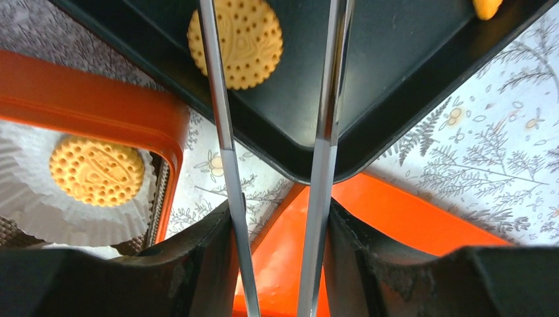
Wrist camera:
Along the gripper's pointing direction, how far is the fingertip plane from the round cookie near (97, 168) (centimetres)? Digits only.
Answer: 1.8
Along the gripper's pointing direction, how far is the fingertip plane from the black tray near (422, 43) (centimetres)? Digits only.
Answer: 8.8
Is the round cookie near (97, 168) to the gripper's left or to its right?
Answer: left
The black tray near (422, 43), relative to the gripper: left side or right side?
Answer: right
